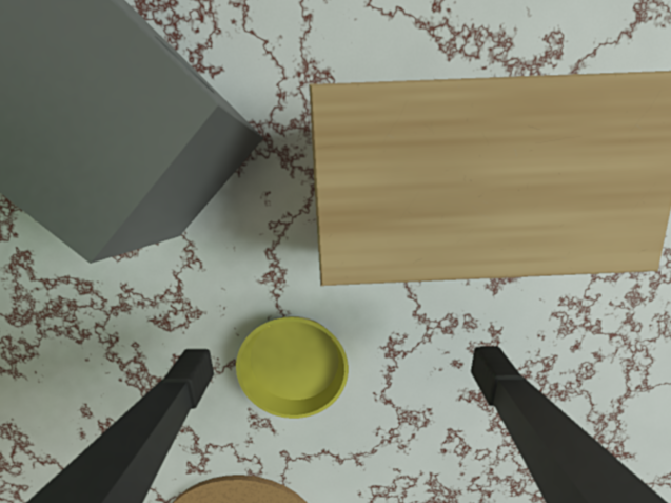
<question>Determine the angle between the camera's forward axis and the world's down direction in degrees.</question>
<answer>10°</answer>
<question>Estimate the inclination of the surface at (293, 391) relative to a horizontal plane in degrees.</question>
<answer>0°</answer>
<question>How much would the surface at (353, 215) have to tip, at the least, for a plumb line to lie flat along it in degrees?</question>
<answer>90°</answer>
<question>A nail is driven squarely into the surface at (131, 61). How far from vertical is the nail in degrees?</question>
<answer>0°</answer>
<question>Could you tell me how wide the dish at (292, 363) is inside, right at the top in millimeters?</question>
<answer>54 mm</answer>
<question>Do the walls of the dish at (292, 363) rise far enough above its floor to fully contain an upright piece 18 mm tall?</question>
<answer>No</answer>
